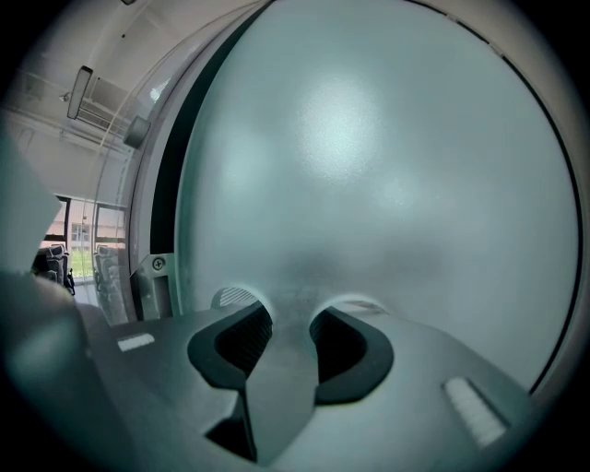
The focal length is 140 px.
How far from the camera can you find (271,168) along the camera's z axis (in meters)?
0.116

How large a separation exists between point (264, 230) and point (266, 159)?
2.57 inches

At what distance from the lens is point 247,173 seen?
0.118 meters

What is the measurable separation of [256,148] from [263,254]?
0.322 feet

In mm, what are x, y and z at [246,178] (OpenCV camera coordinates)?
(-43, -49, 118)

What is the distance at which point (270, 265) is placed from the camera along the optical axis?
116mm

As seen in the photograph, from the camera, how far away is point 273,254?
11.5 centimetres

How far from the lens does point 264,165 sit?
0.382 ft

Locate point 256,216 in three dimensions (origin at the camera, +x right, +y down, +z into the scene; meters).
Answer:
(-0.032, -0.013, 0.117)

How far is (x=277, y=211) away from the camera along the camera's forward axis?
11.5cm

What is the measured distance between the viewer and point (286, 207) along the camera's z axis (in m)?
0.114

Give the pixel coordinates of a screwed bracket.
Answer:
[159, 265]

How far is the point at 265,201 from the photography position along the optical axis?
11.6 cm

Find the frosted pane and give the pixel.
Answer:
(387, 158)
